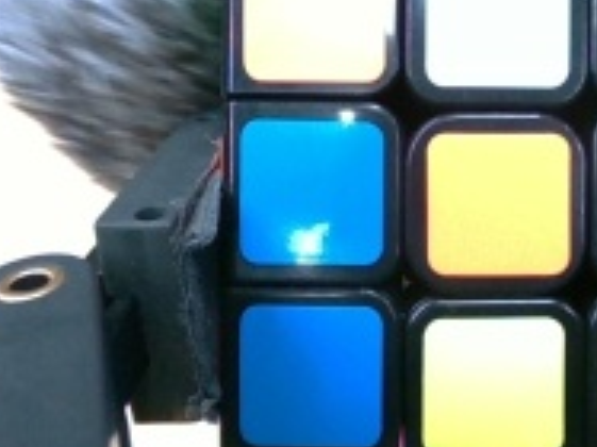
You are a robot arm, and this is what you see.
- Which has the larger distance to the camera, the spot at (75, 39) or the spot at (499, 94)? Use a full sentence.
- Of the spot at (75, 39) and the spot at (499, 94), the more distant from the viewpoint is the spot at (75, 39).
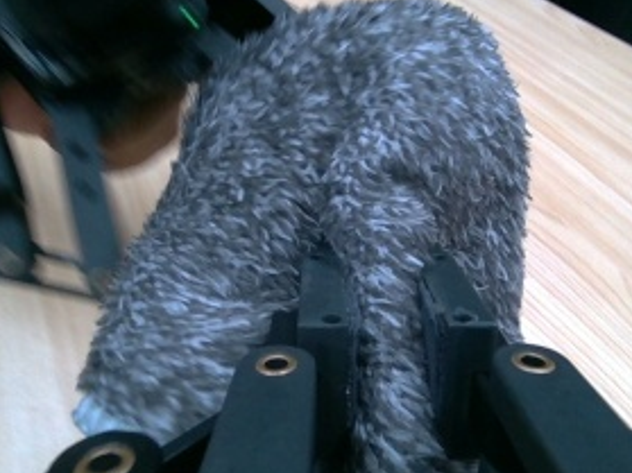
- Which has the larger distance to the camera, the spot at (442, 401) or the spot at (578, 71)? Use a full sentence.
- Of the spot at (442, 401) and the spot at (578, 71), the more distant from the viewpoint is the spot at (578, 71).
